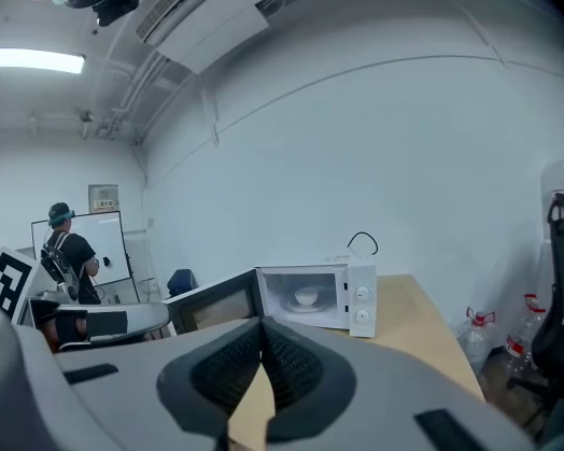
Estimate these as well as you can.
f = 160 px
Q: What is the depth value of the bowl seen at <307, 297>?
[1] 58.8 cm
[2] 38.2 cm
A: 1
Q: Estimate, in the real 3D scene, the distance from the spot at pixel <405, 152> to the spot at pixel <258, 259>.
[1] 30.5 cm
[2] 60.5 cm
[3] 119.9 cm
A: 3
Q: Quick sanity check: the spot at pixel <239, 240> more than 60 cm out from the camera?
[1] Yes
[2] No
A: 1
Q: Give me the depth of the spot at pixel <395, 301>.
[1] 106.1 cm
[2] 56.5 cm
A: 2
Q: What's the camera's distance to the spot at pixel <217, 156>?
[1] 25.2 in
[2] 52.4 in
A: 2
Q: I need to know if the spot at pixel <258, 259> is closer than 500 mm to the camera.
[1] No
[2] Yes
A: 1
